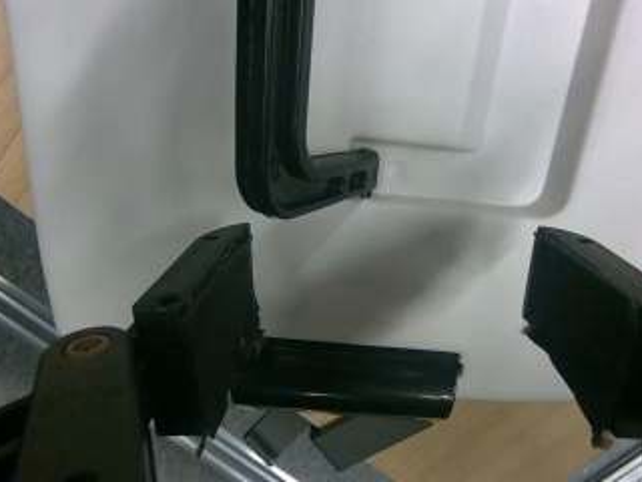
1. Less than 3 in from the camera: is that where the surface at x=3, y=107 is? Return a boolean.
false
2. Which is farther out, the surface at x=458, y=45 or the surface at x=253, y=35?
surface at x=458, y=45
3. Tell me the distance from the viewpoint to the surface at x=498, y=169. (in inches) Leave out the unit.
4.6
